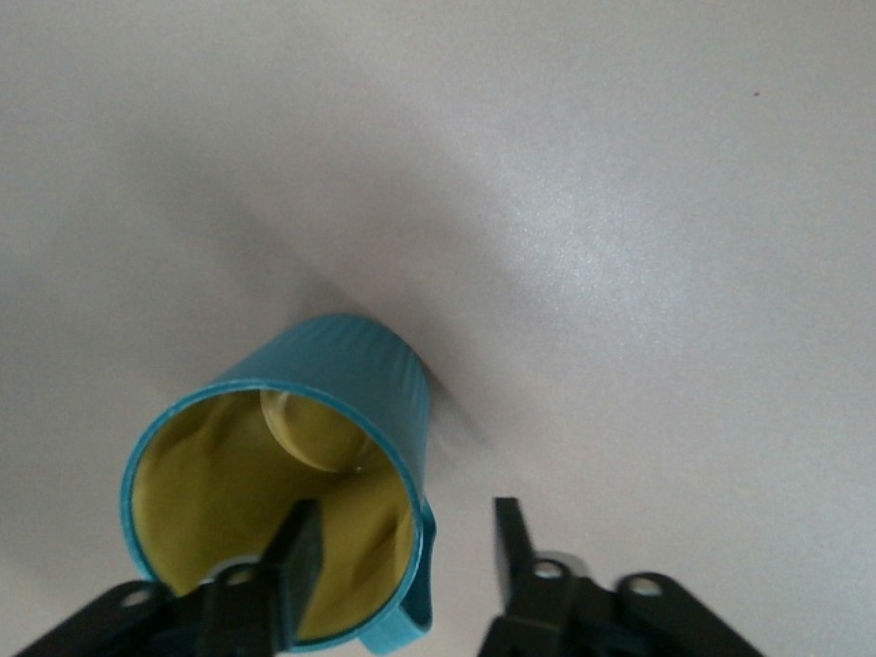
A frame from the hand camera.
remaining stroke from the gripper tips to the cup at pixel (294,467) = 5.9 centimeters
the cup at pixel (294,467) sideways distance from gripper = left by 5.0 centimeters
